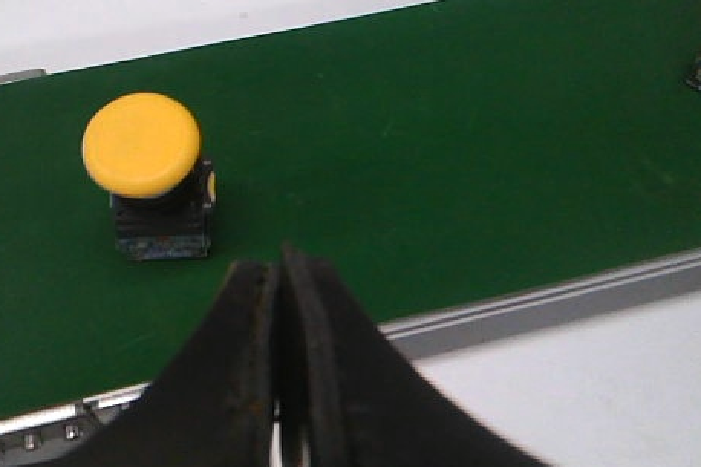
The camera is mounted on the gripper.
From the camera, how far is the yellow button at (143,137)? Roughly 0.246 m
Does the width of the yellow button at (143,137) exceed 0.06 m? Return a boolean. False
